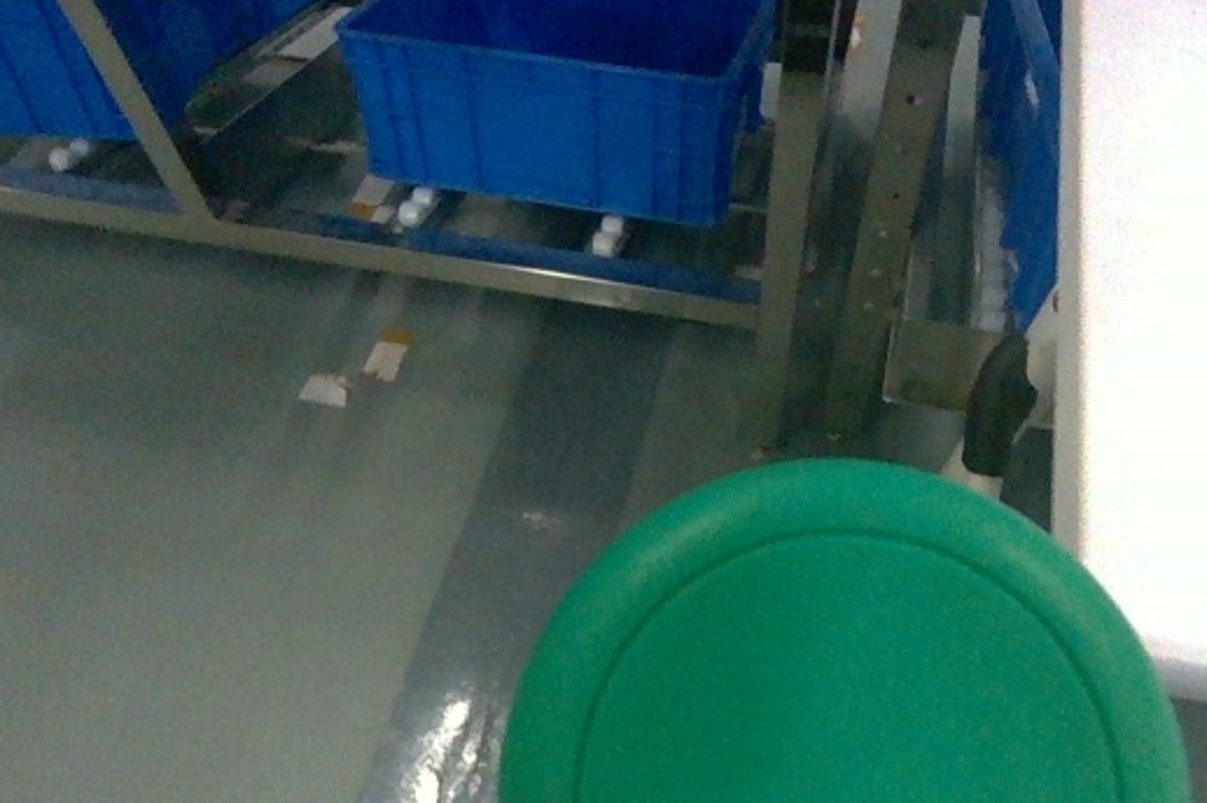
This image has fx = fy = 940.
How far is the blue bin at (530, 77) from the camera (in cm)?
98.6
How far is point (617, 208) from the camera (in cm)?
105.5
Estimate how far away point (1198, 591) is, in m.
0.26
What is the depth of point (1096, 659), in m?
0.07
